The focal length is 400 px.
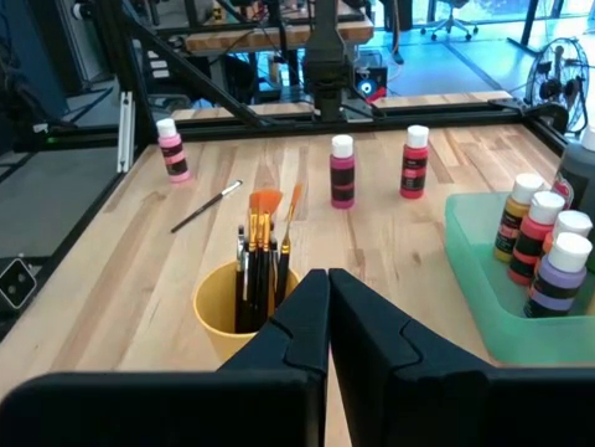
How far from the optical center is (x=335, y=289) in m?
0.092

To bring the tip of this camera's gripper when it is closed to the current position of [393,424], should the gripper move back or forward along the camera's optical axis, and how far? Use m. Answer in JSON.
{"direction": "back", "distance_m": 0.048}

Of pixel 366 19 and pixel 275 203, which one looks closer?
pixel 275 203

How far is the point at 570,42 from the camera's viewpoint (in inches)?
91.68

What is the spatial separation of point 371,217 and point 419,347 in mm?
484

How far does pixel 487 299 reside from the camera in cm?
34.5

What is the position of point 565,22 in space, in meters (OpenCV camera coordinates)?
(2.897, -2.161, 4.266)

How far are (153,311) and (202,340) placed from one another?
75mm

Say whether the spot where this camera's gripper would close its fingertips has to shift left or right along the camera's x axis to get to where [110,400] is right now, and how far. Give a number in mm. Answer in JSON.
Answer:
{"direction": "left", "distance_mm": 26}

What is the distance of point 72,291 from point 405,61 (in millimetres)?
3994

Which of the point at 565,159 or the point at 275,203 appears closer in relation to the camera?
the point at 275,203

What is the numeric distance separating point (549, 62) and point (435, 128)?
202.9 centimetres

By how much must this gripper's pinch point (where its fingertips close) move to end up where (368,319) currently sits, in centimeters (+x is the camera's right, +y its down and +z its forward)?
(0.3, 0.1, -3.4)

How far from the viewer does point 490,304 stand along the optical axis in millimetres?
339

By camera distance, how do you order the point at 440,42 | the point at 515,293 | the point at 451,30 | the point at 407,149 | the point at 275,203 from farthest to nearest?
the point at 451,30 → the point at 440,42 → the point at 407,149 → the point at 515,293 → the point at 275,203

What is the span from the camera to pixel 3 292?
41.3 centimetres

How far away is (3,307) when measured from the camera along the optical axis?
1.375 ft

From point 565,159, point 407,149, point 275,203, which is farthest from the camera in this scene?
point 407,149

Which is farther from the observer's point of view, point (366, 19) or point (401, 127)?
point (366, 19)

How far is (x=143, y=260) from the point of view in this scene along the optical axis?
50.3 centimetres

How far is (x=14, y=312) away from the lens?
16.99 inches

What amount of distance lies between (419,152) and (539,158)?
0.825 ft

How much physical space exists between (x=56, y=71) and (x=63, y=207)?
1.965 m

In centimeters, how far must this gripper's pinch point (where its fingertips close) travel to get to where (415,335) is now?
4.1

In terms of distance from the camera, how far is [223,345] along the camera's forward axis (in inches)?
10.03

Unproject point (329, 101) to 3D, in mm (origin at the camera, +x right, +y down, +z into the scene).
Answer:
(59, -230, 753)

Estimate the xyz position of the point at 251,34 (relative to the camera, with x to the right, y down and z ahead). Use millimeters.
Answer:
(-188, -762, 1604)
